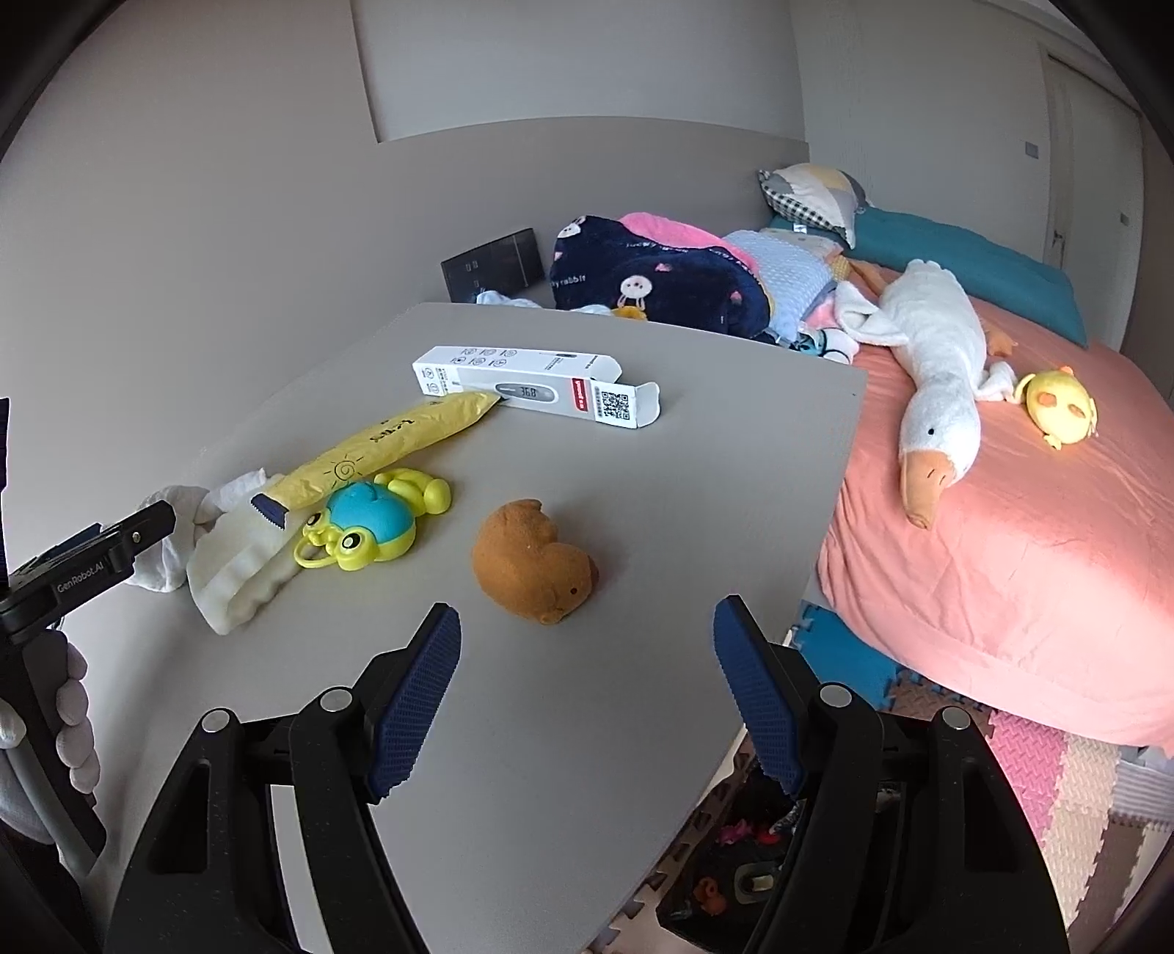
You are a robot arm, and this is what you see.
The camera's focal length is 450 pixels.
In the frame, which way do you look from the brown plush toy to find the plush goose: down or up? up
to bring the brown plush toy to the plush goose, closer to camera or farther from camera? farther
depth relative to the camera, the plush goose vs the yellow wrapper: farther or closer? farther
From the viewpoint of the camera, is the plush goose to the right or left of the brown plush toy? right
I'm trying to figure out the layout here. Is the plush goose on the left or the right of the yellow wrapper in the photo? right
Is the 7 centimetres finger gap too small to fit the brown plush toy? No
